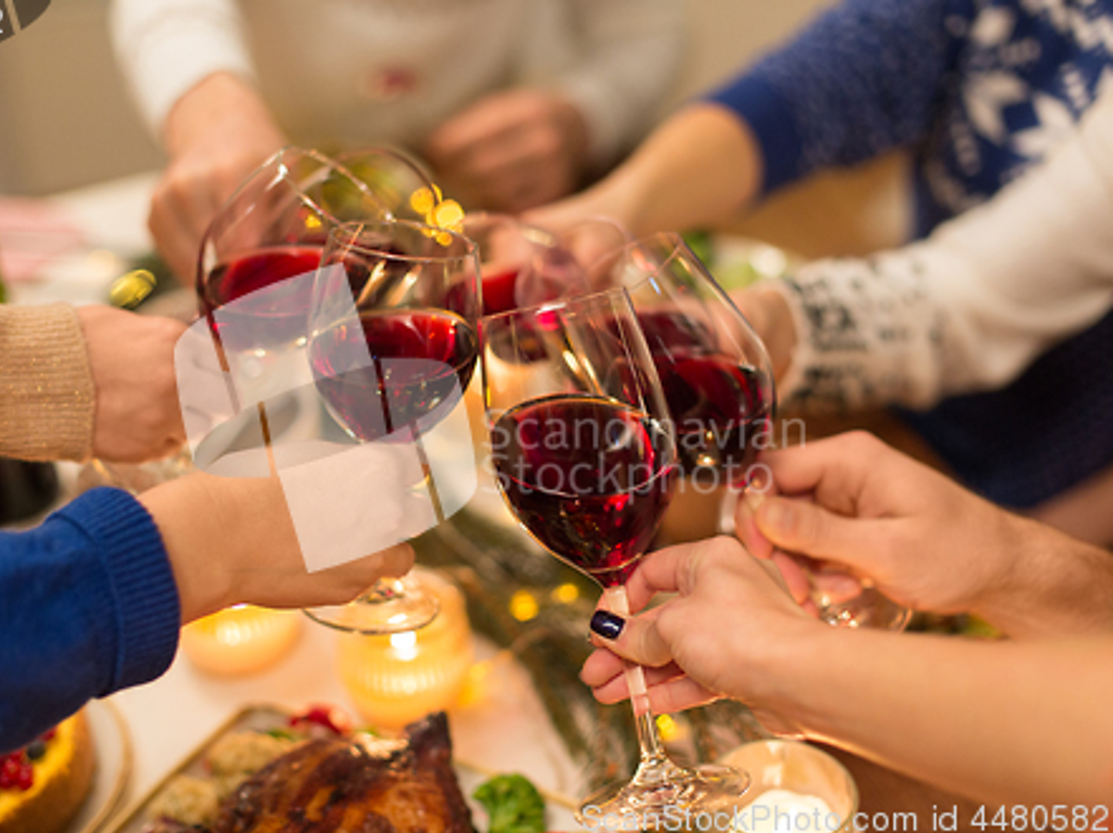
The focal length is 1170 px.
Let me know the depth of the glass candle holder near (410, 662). about 58 cm
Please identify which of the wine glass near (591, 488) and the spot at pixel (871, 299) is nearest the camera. the wine glass near (591, 488)
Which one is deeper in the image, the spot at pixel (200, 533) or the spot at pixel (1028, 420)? the spot at pixel (1028, 420)
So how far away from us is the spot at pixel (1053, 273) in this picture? about 74 cm
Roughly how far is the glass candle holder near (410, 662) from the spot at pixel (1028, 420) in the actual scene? about 54 cm
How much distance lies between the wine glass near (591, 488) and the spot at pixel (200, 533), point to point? about 15 cm
